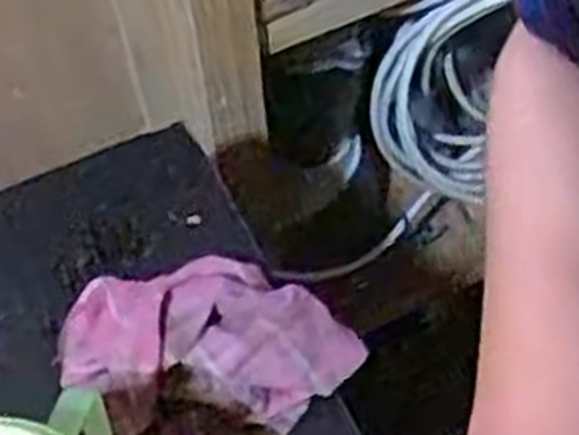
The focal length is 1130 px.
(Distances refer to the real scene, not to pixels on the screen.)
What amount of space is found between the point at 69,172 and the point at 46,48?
0.13 meters

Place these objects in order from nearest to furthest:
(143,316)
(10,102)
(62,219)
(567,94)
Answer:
1. (567,94)
2. (143,316)
3. (62,219)
4. (10,102)

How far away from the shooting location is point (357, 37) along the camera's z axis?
105.1cm

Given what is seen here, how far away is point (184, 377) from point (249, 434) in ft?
0.17

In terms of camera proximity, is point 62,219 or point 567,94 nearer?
point 567,94

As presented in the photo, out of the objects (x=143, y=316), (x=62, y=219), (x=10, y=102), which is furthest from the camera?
(x=10, y=102)

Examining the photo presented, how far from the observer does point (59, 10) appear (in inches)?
32.60

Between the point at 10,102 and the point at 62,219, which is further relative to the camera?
the point at 10,102

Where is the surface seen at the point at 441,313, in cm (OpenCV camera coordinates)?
(17.5, 11.0, 128.5)

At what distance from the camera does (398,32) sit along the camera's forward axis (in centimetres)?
104.4

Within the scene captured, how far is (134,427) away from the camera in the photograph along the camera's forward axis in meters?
0.61

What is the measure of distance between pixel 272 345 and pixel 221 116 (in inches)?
13.06

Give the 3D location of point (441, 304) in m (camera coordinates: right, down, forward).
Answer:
(0.176, 0.100, 1.295)

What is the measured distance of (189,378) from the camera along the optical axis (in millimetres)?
614

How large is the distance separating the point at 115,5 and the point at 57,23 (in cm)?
4.5

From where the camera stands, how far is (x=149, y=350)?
603mm

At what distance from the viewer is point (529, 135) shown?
41.3 cm

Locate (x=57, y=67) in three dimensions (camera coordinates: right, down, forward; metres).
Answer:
(-0.174, -0.112, 0.864)

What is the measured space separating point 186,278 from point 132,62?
0.32m

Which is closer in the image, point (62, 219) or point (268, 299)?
point (268, 299)

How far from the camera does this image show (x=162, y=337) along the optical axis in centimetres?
60.5

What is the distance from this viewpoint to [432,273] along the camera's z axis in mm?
1365

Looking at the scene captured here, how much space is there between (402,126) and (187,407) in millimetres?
528
